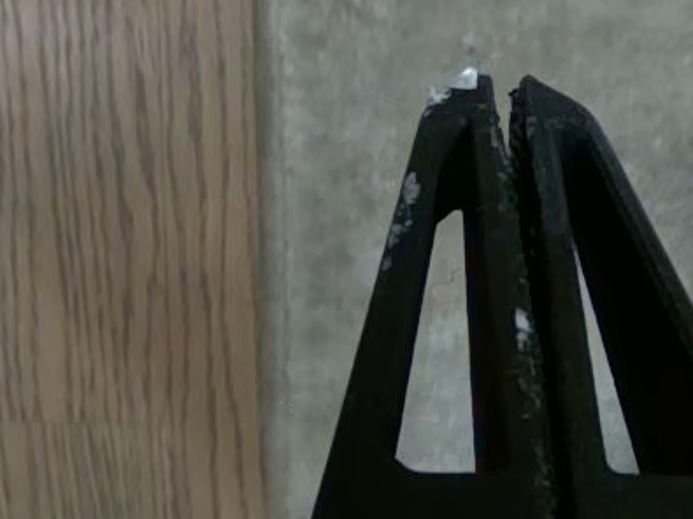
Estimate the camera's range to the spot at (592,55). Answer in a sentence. Seen from the camera, the spot at (592,55) lies at a depth of 462 millimetres.
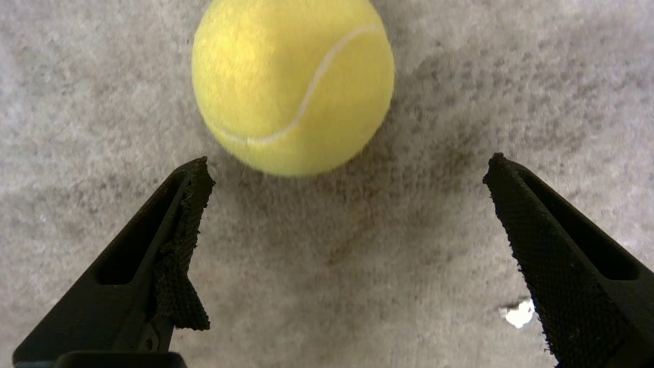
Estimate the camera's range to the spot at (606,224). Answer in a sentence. Seen from the camera, the spot at (606,224) lies at a depth of 185 millimetres.
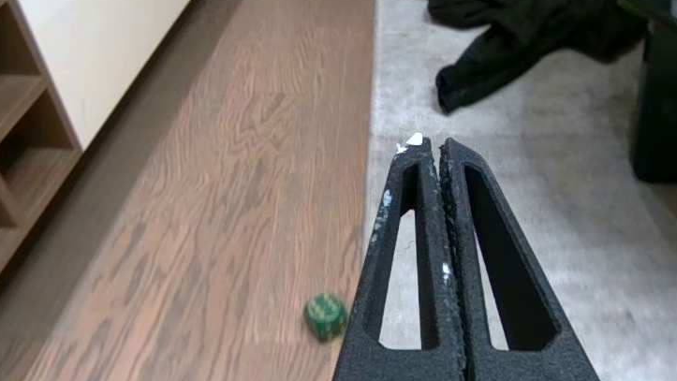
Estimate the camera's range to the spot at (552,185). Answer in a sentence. Seen from the camera, the spot at (552,185) lies at a depth of 1061 millimetres.
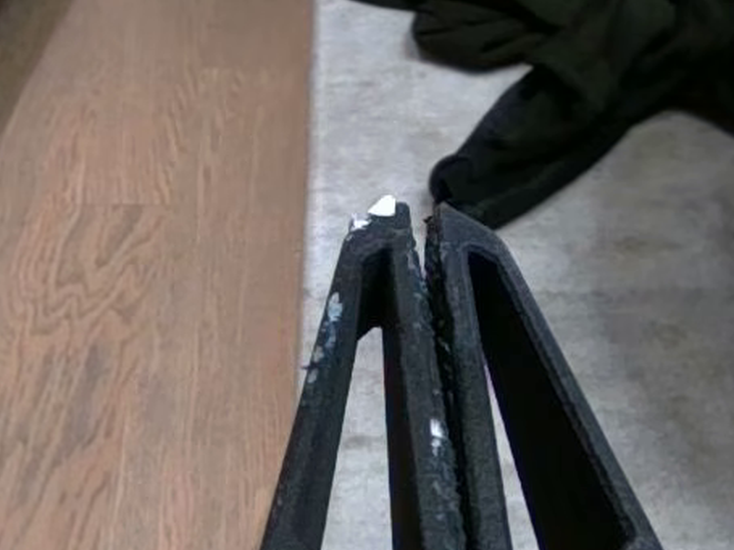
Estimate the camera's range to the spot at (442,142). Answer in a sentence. Seen from the camera, the spot at (442,142) lies at a depth of 1287 millimetres.
